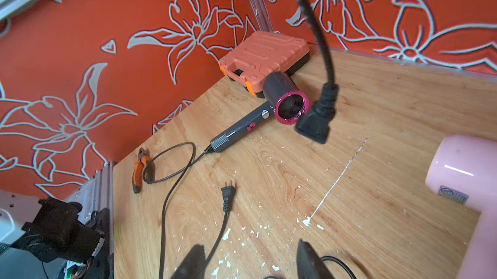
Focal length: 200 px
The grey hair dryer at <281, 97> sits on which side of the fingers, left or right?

Right, I think.

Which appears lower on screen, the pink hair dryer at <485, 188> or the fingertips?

In the camera image, the fingertips appear lower than the pink hair dryer at <485, 188>.

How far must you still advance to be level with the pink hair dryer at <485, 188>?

That'd be 10.2cm.

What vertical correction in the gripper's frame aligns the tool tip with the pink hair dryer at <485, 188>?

Move 4.6cm down.

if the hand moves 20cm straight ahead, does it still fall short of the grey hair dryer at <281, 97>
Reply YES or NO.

YES.

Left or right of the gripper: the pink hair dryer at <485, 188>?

Should be right.

